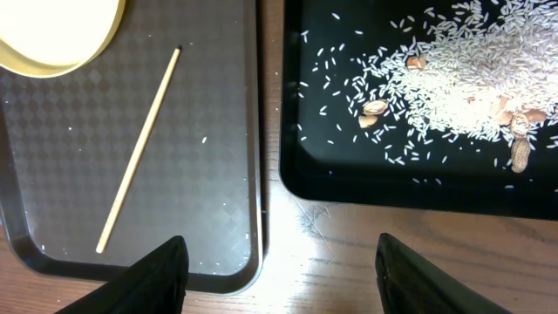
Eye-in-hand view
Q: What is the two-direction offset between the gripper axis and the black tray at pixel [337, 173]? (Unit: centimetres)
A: 5.5 cm right, 5.1 cm down
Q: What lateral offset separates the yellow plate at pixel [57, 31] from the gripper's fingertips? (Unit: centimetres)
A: 21.4 cm left
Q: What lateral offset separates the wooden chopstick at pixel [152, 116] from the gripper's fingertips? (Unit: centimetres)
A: 12.3 cm left
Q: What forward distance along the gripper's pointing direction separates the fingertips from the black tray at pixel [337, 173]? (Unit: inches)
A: roughly 6.2 in
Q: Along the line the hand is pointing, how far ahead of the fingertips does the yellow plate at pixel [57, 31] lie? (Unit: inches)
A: roughly 8.8 in
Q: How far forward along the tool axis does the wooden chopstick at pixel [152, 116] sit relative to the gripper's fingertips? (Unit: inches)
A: roughly 7.6 in
